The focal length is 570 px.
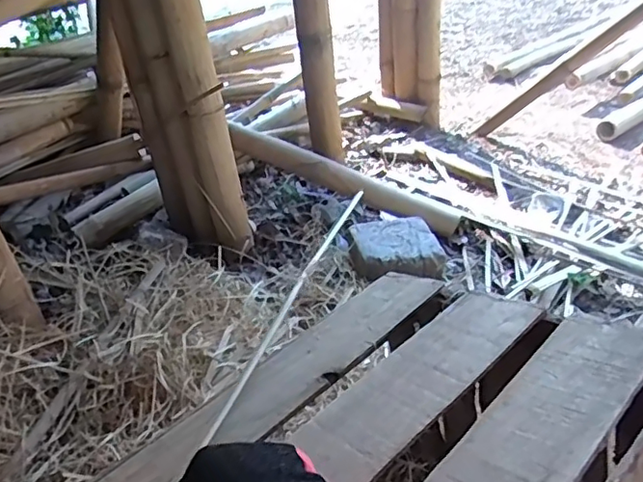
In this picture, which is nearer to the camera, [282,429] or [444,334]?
[444,334]

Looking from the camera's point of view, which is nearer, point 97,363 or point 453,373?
point 453,373

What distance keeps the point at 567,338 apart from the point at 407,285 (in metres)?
0.20

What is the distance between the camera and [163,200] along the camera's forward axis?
150.1 centimetres

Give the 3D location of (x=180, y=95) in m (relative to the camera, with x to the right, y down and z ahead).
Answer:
(-0.304, -0.313, 1.230)

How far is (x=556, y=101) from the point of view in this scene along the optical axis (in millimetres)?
2248

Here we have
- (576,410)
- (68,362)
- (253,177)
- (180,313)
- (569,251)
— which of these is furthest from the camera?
(253,177)

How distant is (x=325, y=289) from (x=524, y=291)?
425mm

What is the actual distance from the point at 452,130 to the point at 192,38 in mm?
1147

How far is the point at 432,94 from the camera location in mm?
1973

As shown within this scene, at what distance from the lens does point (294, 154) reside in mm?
1556

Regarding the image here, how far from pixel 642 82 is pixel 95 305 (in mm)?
2148

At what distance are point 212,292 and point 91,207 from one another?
26.71 inches

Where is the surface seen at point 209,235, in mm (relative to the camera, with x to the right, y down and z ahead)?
(-282, -13, 1429)

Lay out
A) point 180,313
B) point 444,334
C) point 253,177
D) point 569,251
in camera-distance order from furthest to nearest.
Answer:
point 253,177 → point 569,251 → point 180,313 → point 444,334

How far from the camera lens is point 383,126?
6.870 ft

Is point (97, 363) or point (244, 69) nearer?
point (97, 363)

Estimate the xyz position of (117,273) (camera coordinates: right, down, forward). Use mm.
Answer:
(-442, 70, 1223)

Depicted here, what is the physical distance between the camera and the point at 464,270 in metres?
1.35

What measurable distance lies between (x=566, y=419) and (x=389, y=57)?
1.74 metres

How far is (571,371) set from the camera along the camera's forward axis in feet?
1.70

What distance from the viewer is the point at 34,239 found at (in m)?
1.53

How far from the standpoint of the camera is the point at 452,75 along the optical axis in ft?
8.56
